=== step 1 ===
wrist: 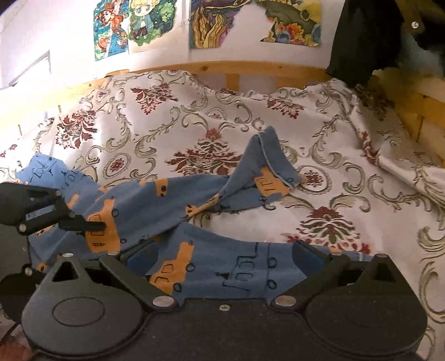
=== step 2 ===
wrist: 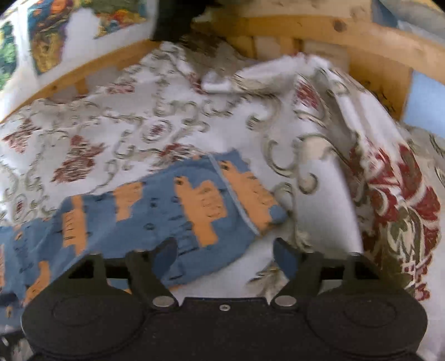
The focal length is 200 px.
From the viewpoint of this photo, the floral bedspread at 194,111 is 371 millimeters away.
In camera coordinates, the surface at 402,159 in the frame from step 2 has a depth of 122 millimeters.
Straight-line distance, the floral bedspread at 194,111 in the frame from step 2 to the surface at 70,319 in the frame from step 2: 383 millimeters.
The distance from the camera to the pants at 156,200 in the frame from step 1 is 252 millimeters.
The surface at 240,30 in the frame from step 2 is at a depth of 481 millimeters.
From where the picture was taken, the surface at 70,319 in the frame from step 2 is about 37 millimeters away.
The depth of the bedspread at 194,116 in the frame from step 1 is 480 millimeters.
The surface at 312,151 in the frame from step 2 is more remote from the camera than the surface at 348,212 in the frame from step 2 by 35 millimeters.
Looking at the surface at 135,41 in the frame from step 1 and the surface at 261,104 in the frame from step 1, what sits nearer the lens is the surface at 261,104 in the frame from step 1.
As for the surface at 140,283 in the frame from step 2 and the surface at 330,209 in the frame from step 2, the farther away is the surface at 330,209 in the frame from step 2.
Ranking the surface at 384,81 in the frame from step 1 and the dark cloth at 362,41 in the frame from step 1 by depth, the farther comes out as the surface at 384,81 in the frame from step 1.
